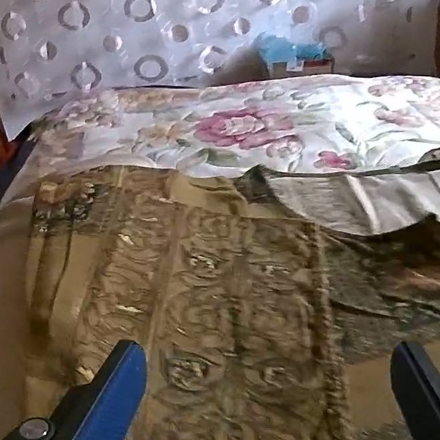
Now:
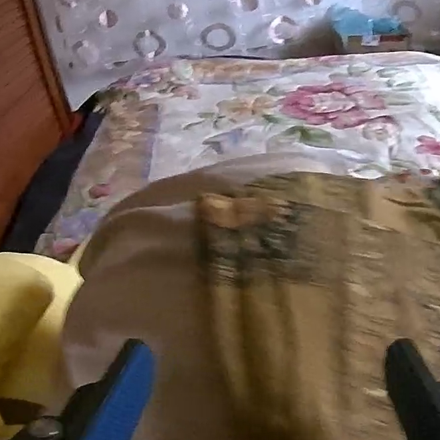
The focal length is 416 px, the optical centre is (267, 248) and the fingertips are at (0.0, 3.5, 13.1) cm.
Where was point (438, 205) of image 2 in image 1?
[241, 188]
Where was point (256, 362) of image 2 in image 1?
[40, 279]
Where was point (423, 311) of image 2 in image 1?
[187, 259]
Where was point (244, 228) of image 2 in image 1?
[61, 202]
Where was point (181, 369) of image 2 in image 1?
[5, 292]
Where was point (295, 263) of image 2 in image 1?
[86, 222]
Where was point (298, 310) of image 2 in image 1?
[74, 249]
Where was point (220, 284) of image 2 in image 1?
[36, 236]
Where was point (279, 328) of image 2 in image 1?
[61, 260]
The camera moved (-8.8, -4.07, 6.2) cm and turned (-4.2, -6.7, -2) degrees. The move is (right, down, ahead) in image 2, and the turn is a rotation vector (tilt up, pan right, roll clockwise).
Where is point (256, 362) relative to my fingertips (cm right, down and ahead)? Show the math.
In image 1: (40, 279)
Lens distortion: too large to triangulate
Depth: about 14.2 cm
Right of the camera = (x - centre x) * depth / focal length = (256 - 267) * 14.2 / 416 = -0.4 cm
Down from the camera = (y - centre y) * depth / focal length = (362 - 248) * 14.2 / 416 = 3.9 cm
From the fingertips = (right, down, depth) - fingertips = (-0.4, 3.9, 14.2) - (0.0, 3.5, 13.1) = (-0.4, 0.4, 1.1) cm
Between the fingers? maybe
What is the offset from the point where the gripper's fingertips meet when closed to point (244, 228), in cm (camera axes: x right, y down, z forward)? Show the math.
In image 1: (61, 202)
Lens distortion: too large to triangulate
Depth: about 17.9 cm
Right of the camera = (x - centre x) * depth / focal length = (244 - 267) * 17.9 / 416 = -1.0 cm
Down from the camera = (y - centre y) * depth / focal length = (228 - 248) * 17.9 / 416 = -0.9 cm
From the fingertips = (right, down, depth) - fingertips = (-1.0, -0.9, 17.9) - (0.0, 3.5, 13.1) = (-1.0, -4.4, 4.8) cm
Between the fingers? no
